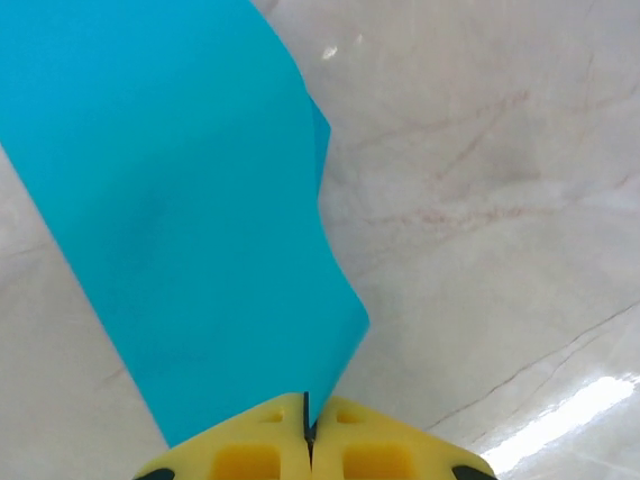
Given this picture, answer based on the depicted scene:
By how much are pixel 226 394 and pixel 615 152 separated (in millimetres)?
139

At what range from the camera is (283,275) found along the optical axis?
132 millimetres

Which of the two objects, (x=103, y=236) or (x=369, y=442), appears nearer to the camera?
(x=369, y=442)

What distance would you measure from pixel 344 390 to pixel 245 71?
104mm

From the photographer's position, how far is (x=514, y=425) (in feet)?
0.411

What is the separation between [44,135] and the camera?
0.145m

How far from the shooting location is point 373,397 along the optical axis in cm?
12.9

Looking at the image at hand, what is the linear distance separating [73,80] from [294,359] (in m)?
0.117

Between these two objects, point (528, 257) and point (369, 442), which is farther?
point (528, 257)

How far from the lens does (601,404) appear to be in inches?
4.91

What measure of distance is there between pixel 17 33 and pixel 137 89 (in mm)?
51

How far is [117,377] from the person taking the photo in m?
0.135

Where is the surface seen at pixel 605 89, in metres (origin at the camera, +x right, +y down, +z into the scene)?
(0.089, -0.047, 0.140)

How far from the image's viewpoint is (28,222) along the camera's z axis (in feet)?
0.477

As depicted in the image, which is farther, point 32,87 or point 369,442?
point 32,87

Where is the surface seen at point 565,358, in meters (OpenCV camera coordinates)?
(0.071, 0.034, 0.128)

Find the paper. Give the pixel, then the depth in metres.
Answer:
[180,208], 0.136 metres

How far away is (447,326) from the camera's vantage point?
131 mm
